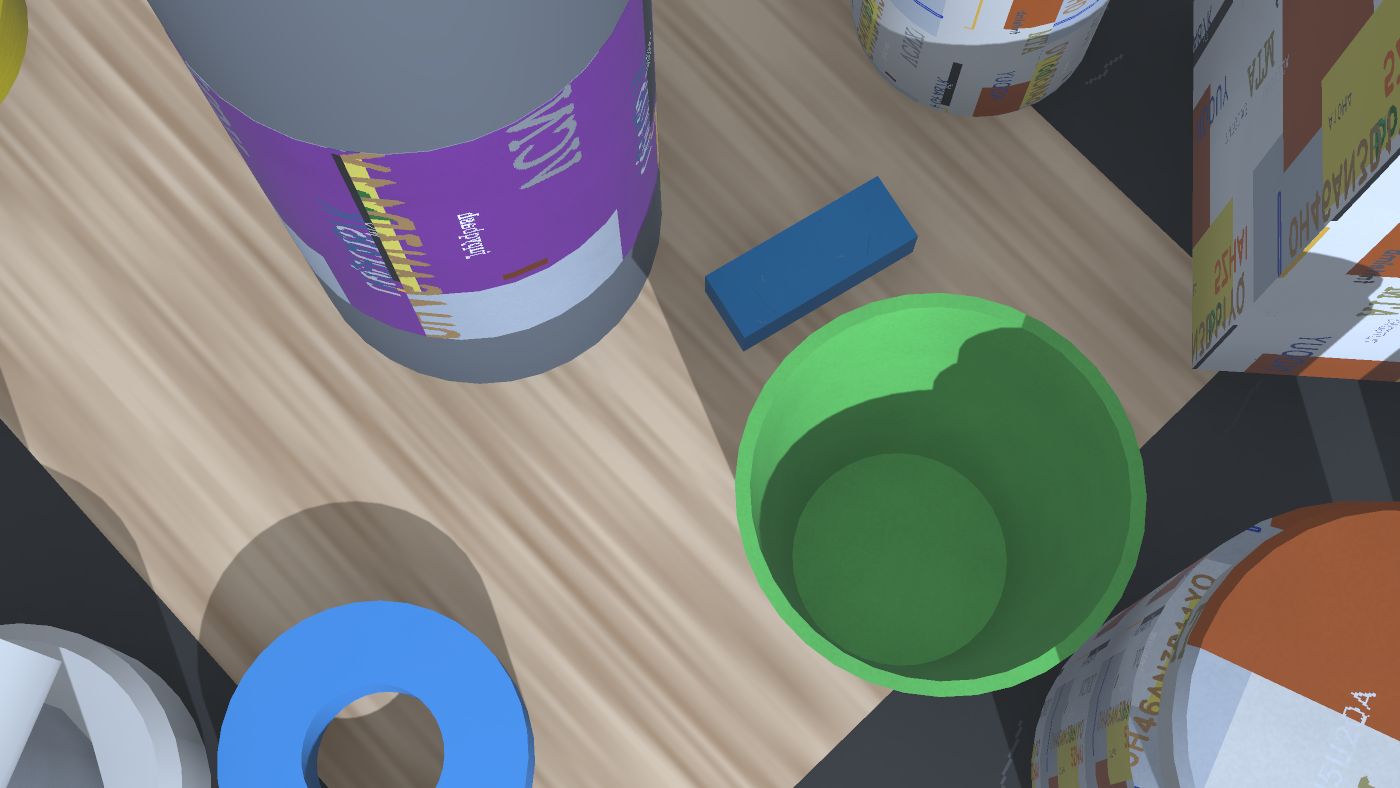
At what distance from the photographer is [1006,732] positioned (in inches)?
18.35

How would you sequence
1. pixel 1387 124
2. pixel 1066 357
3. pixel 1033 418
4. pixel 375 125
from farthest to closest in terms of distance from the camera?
1. pixel 1033 418
2. pixel 1066 357
3. pixel 1387 124
4. pixel 375 125

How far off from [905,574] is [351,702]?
0.134 metres

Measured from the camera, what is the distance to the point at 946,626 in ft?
1.535

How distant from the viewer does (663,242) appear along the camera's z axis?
49.5 cm

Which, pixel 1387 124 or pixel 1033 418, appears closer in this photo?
pixel 1387 124

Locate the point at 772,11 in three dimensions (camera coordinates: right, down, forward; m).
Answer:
(0.019, -0.098, 0.510)

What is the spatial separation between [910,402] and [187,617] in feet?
0.584

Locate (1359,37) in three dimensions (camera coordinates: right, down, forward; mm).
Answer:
(122, -66, 369)

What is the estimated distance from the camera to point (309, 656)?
17.75 inches

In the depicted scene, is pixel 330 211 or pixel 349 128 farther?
pixel 330 211

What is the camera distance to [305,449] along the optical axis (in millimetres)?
482

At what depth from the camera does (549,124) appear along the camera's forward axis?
13.68 inches

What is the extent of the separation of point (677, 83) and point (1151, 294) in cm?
13.0

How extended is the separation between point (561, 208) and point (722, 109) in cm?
12.5

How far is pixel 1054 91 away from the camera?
0.506 meters

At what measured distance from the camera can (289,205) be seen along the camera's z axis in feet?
1.271
